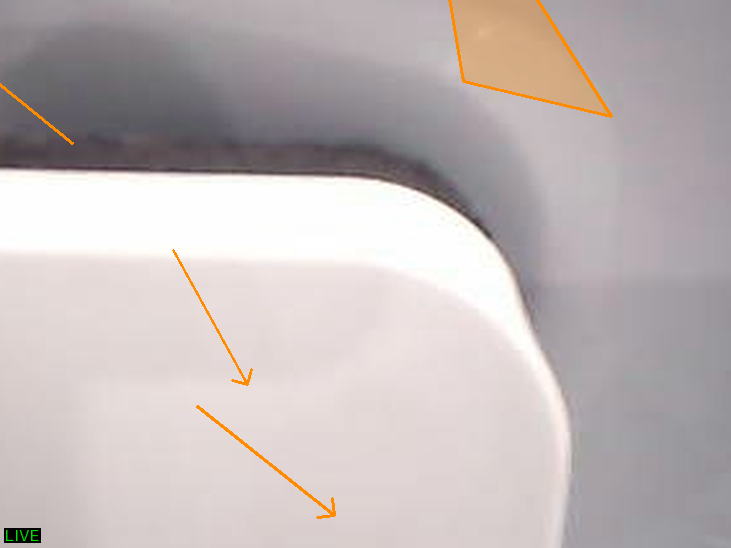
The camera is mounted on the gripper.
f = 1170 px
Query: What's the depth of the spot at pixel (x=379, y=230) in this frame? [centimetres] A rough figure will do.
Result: 7 cm.
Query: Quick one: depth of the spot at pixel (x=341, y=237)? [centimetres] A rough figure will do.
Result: 7 cm.
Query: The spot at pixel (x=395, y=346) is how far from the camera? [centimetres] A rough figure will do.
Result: 7 cm.
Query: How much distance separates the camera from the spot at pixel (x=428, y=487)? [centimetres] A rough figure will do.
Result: 8 cm.
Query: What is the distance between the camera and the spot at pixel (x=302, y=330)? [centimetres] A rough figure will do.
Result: 7 cm.
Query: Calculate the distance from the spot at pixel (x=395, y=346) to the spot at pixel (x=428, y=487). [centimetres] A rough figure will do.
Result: 1 cm.
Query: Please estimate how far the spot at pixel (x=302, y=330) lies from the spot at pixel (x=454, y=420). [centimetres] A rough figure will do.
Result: 1 cm.
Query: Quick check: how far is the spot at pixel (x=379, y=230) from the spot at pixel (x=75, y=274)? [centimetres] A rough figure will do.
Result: 2 cm.
